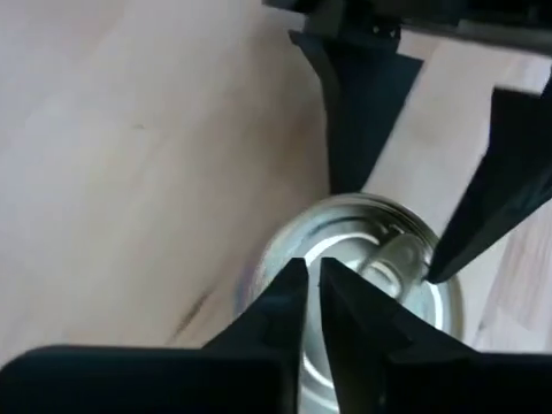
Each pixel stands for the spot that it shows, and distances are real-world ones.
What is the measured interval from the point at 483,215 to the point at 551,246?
5.79 inches

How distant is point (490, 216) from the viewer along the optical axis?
0.387 ft

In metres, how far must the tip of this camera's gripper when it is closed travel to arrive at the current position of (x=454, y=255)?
0.058

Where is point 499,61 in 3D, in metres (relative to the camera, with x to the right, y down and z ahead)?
(0.140, -0.091, 0.234)

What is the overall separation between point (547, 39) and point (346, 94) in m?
0.065

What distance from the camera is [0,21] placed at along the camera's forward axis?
0.143 metres

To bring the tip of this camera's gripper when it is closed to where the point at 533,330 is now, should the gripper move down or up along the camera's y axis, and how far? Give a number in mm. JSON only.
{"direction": "down", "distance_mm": 50}

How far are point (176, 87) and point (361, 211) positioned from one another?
9.5 cm

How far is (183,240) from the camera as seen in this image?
0.154 m

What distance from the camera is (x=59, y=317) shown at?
134 millimetres

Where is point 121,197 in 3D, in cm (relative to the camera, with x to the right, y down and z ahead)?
(-6.2, -0.4, 14.8)

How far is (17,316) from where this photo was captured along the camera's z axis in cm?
13.0

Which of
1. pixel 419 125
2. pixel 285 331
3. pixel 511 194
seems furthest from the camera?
pixel 419 125

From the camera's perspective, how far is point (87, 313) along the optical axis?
0.138 m

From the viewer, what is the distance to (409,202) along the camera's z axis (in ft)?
0.639

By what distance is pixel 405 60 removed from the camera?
155 mm

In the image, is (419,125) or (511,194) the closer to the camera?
(511,194)

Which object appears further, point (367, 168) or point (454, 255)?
point (367, 168)

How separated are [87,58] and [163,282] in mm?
98

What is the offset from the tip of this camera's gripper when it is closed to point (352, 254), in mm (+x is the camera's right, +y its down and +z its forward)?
(21, -2, 33)

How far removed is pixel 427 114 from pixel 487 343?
5.02 inches

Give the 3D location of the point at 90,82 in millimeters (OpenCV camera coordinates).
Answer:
(-76, -51, 151)

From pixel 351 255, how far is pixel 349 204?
20 mm

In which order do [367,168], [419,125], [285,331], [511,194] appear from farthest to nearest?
[419,125] → [367,168] → [511,194] → [285,331]

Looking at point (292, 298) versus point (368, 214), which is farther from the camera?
point (368, 214)

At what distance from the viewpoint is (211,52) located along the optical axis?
17.1cm

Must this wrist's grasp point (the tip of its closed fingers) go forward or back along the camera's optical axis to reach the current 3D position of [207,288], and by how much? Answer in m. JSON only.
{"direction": "forward", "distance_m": 0.045}
